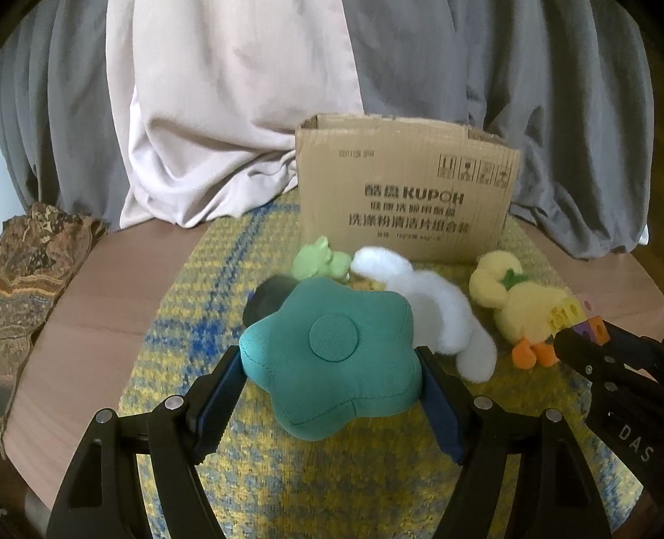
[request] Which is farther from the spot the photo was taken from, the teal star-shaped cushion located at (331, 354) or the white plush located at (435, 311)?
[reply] The white plush
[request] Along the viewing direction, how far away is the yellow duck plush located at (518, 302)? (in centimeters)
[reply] 19 centimetres
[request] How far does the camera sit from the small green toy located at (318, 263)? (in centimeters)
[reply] 26 centimetres
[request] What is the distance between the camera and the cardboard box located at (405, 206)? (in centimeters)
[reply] 26 centimetres
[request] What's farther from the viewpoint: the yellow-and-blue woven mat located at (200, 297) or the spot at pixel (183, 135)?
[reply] The spot at pixel (183, 135)
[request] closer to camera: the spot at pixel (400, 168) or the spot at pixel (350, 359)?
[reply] The spot at pixel (350, 359)
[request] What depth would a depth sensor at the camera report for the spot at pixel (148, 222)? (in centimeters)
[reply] 46 centimetres
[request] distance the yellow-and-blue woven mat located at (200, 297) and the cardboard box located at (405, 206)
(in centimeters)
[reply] 24 centimetres
